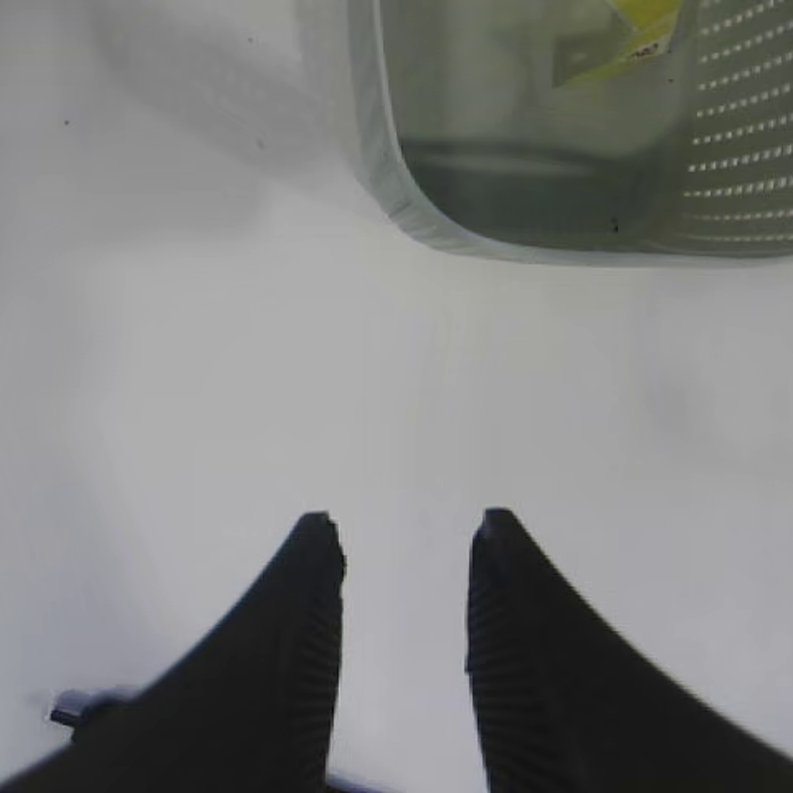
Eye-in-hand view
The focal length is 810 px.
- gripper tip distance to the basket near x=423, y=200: 11.3 cm
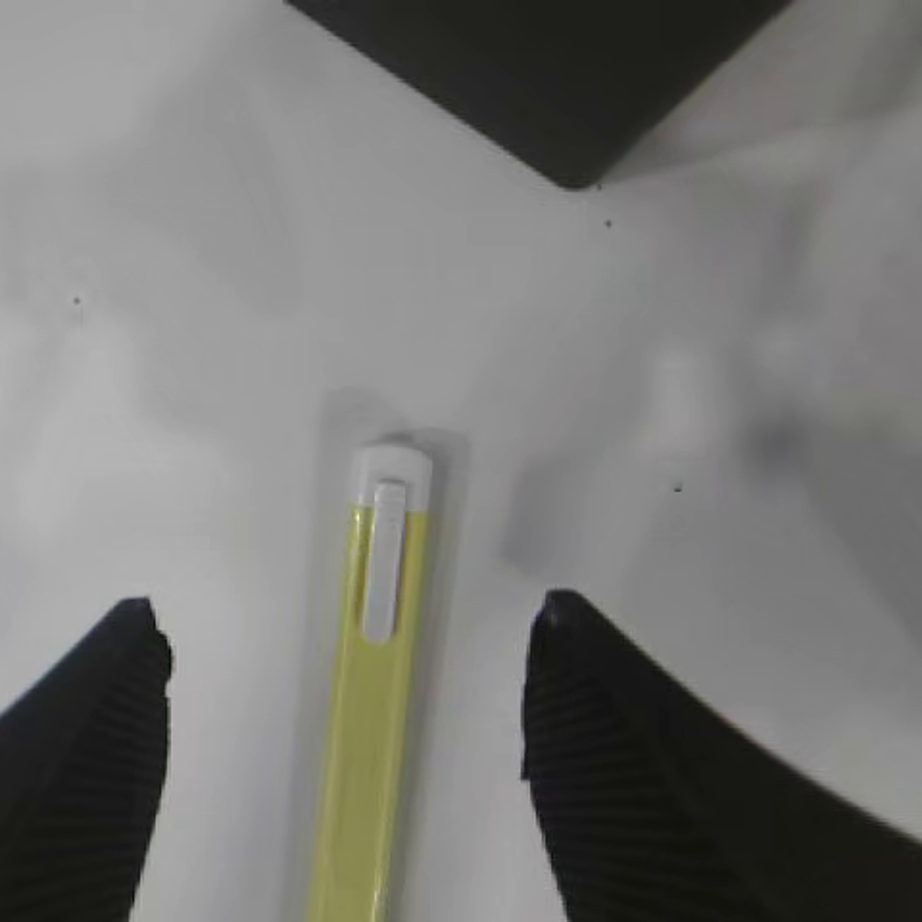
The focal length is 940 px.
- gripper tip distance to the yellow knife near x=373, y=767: 7.3 cm
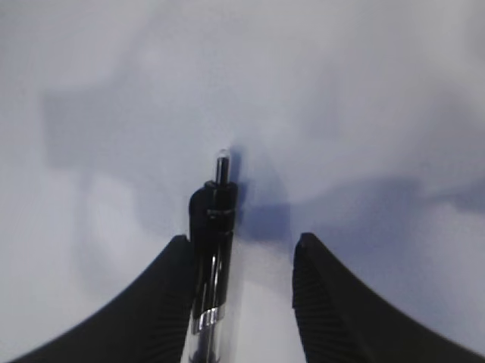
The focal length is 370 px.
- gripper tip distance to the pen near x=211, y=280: 1.7 cm
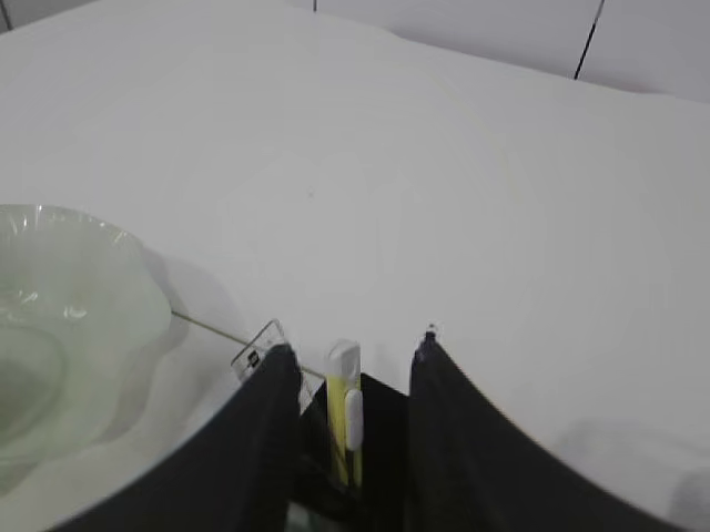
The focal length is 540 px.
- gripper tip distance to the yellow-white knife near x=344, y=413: 11.1 cm
